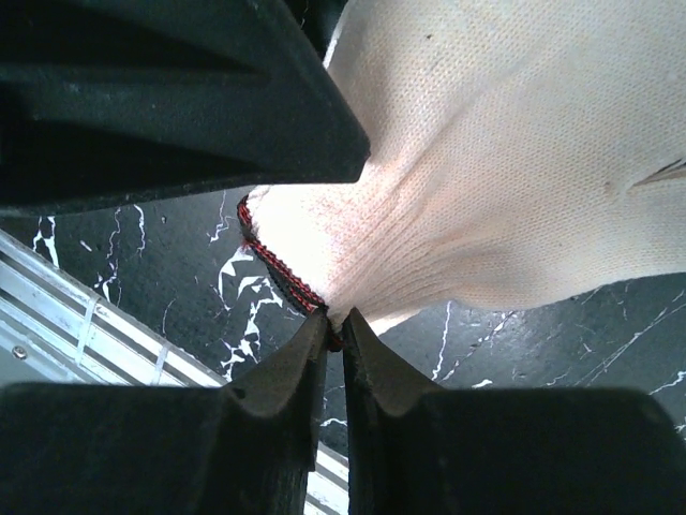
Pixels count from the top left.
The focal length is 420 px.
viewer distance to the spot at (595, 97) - 10.7 cm
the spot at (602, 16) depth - 9.8 cm
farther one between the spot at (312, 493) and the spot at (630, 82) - the spot at (630, 82)
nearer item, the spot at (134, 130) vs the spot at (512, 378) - the spot at (134, 130)
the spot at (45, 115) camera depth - 6.8 cm
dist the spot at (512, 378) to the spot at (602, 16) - 12.9 cm
